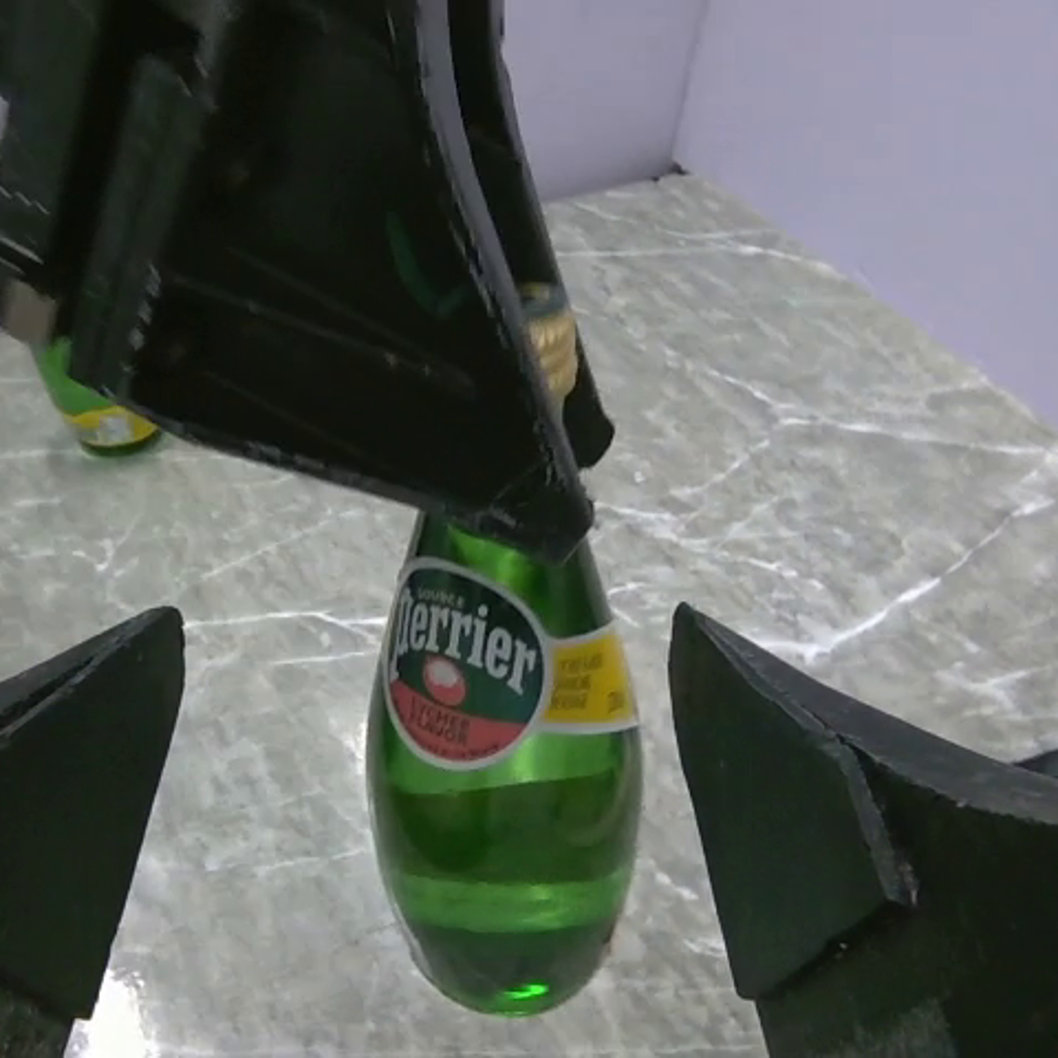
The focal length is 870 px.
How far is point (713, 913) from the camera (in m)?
0.35
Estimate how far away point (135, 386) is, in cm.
12.8
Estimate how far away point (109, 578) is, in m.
0.48
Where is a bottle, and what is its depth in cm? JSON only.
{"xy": [505, 728], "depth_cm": 17.1}
